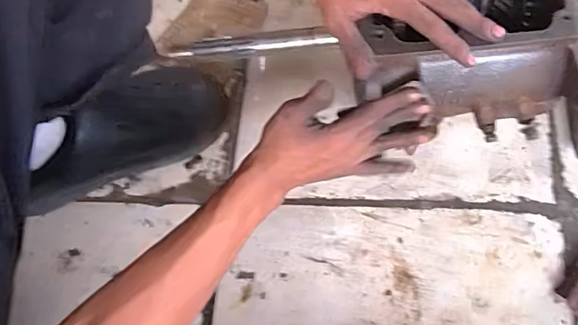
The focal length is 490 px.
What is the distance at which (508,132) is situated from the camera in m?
0.58

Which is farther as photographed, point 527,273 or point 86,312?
point 527,273

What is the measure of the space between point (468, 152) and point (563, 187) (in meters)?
0.12

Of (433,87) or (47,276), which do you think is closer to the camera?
(433,87)

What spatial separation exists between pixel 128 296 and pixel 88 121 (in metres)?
0.25

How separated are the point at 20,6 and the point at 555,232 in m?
0.56

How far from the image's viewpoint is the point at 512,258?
1.748ft

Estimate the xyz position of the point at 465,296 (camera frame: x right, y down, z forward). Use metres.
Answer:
(0.200, 0.150, 0.530)

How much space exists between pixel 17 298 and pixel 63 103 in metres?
0.23

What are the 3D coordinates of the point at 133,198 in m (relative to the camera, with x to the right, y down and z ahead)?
(-0.176, 0.041, 0.634)

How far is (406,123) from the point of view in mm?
449

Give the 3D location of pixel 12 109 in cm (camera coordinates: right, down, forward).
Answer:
(-21.3, -4.4, 44.0)

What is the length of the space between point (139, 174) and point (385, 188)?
297 millimetres

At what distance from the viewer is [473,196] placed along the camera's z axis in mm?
563

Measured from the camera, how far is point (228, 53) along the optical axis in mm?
490

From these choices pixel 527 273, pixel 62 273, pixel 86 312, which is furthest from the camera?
pixel 62 273

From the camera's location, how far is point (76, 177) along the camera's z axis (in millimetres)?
602

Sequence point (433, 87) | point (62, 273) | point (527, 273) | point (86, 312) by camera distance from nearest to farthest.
point (86, 312), point (433, 87), point (527, 273), point (62, 273)

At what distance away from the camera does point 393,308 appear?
0.54 m

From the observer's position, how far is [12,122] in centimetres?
44.3

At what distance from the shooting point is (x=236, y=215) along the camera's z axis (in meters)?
0.43

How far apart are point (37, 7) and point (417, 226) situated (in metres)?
0.42
